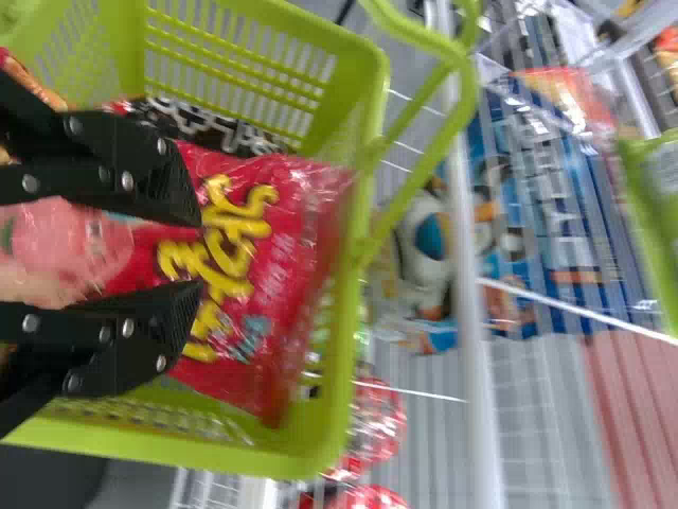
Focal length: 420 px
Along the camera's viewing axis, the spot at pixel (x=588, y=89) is 17 in out.
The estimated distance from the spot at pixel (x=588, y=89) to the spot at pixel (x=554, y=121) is 3 in.
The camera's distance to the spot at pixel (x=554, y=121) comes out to 15 in.
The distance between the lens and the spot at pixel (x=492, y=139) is 17 in.
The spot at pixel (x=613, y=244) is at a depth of 14 in.
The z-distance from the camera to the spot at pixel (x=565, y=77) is 17 in.
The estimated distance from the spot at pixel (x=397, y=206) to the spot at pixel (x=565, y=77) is 12 in.
